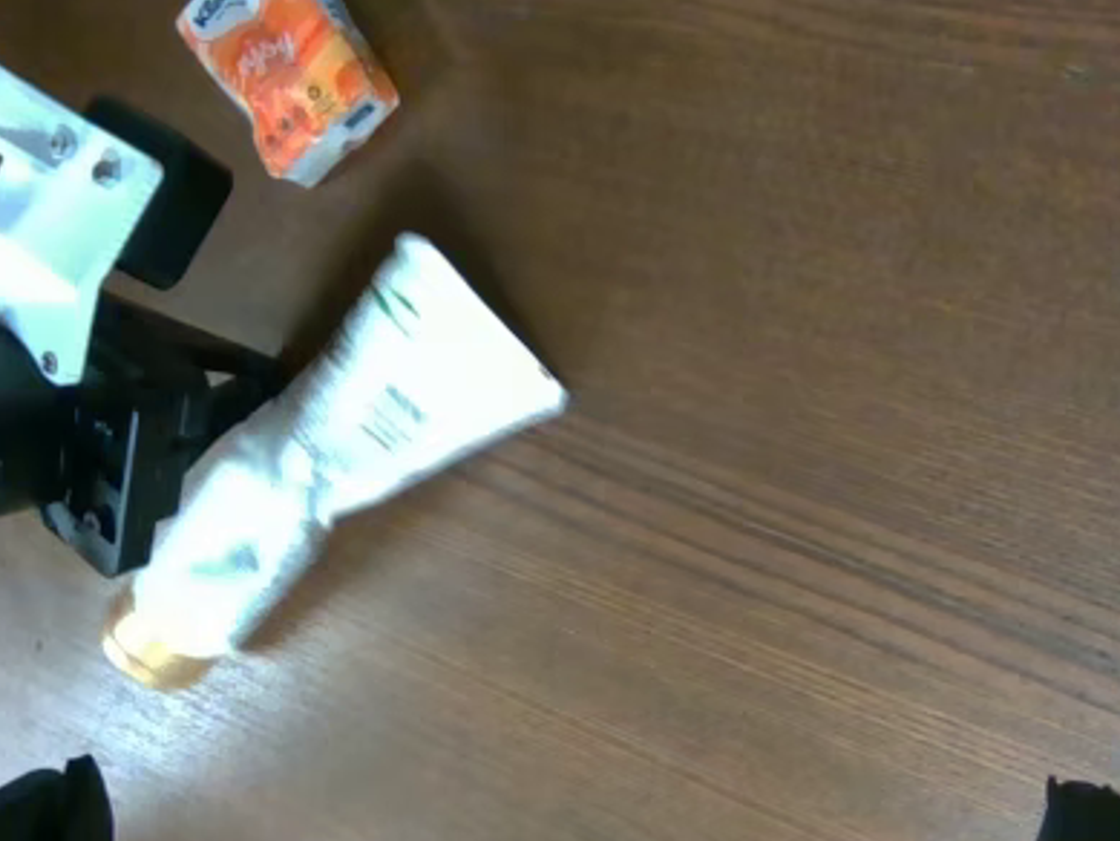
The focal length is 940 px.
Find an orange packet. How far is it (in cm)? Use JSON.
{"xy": [280, 47], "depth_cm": 32.1}
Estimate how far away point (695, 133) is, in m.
0.297
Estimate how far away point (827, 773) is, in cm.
30.2
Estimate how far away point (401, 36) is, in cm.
33.4
